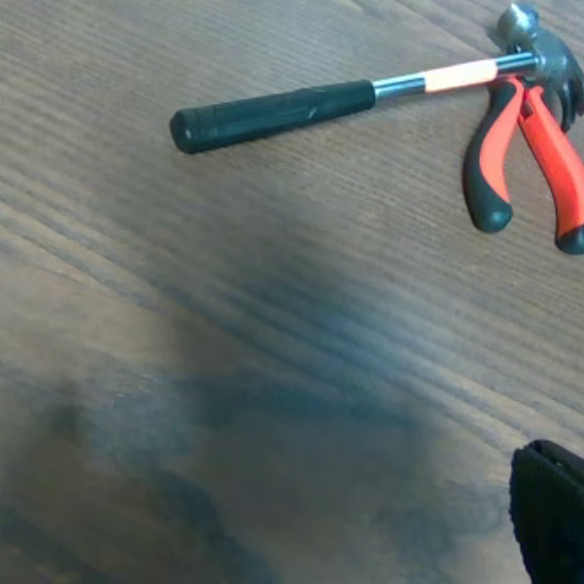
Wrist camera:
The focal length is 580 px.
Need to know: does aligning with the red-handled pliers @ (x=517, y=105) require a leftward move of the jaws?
Nope.
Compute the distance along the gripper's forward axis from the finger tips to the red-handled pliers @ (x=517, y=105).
18 centimetres.
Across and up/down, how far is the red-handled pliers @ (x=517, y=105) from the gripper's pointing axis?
Right: 12 centimetres / up: 3 centimetres.
